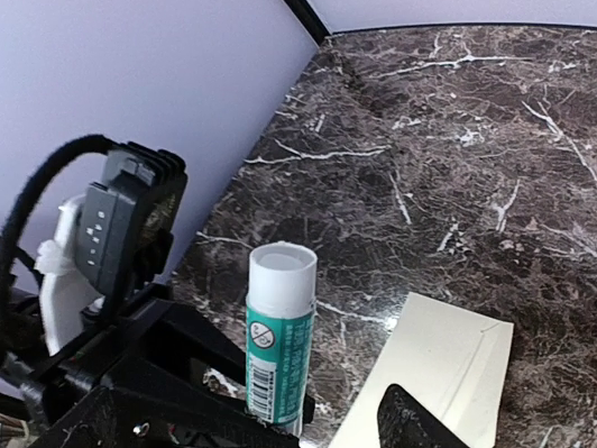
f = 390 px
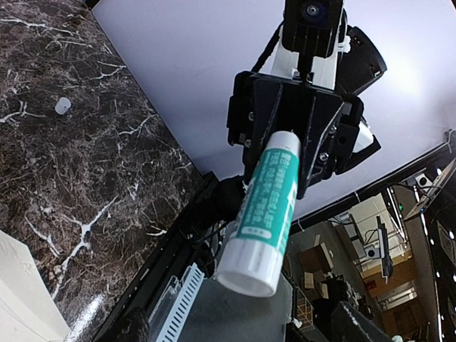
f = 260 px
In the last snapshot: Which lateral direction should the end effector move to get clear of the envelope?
Right.
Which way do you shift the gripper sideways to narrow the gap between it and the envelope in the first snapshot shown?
Right.
